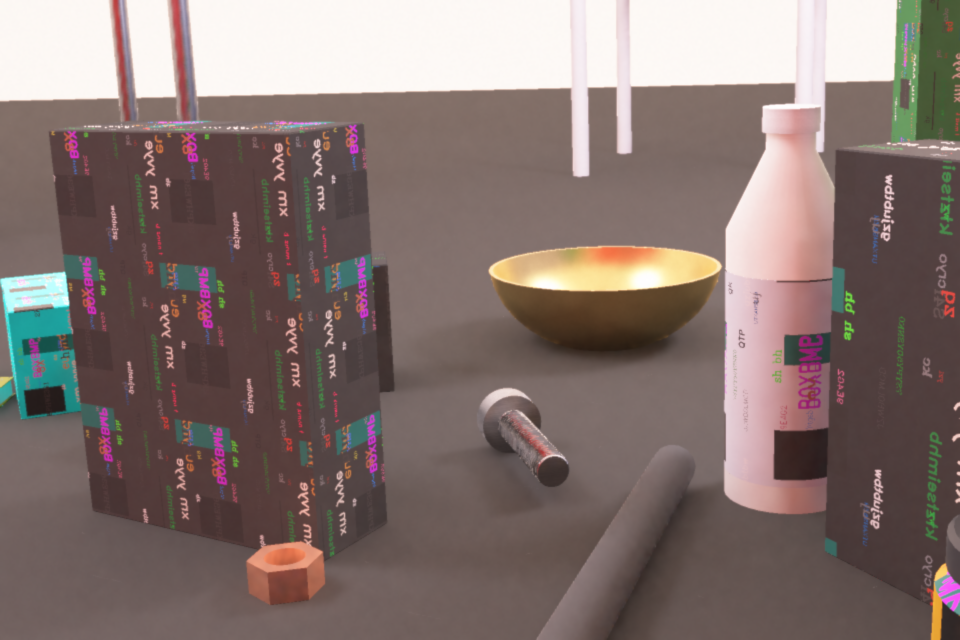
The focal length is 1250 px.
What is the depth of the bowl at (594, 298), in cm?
101.0
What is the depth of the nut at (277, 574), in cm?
59.2
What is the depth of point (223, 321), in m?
0.64
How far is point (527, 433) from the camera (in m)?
0.74
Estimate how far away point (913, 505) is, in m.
0.57
